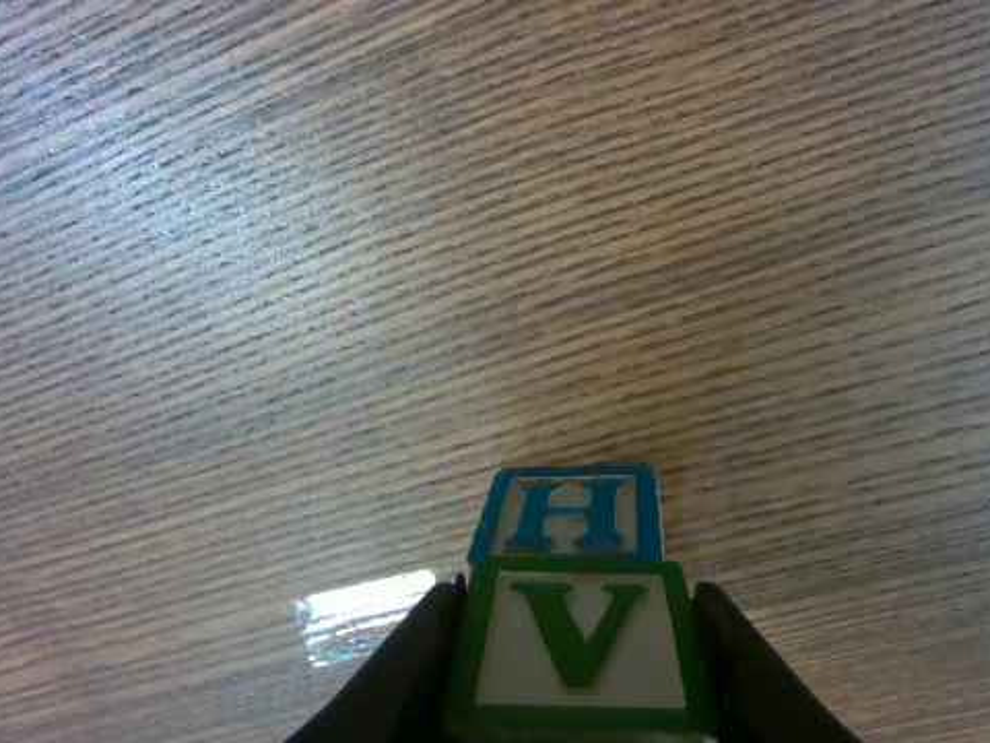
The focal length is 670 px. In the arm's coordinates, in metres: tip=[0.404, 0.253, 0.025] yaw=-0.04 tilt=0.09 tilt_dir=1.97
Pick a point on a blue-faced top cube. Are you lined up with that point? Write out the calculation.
Blue-faced top cube: pixel (564, 512)
Where the gripper would land: (584, 489)
Gap right in the picture ≈ -0.002 m
Gap up in the picture ≈ 0.006 m, after correcting for the viewing angle (in raw pixels, the point is below the landing spot)
Picture right, in the arm's axes = (cos(yaw), sin(yaw)) = (cos(-0.04), sin(-0.04)) = (0.999, -0.040)
Picture up, in the arm's axes = (-sin(yaw), cos(yaw)) = (0.040, 0.999)
Move = gap right × picture right + gap up × picture up = -0.002 × (0.999, -0.040) + 0.006 × (0.040, 0.999) = (-0.002, 0.006) m
New position = tip + move = (0.404, 0.253) + (-0.002, 0.006) = (0.402, 0.259) m
Length of the move = √((-0.002)² + 0.006²) = 0.006 m
Lined up (within 0.02 m)? 0.006 < 0.02, so yes
